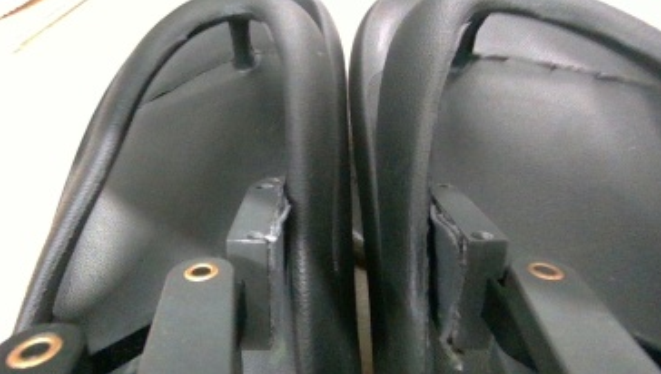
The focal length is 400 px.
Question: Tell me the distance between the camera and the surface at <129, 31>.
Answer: 0.254 metres

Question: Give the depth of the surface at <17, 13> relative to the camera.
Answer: 0.292 metres

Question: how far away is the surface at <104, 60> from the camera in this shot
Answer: 0.241 metres

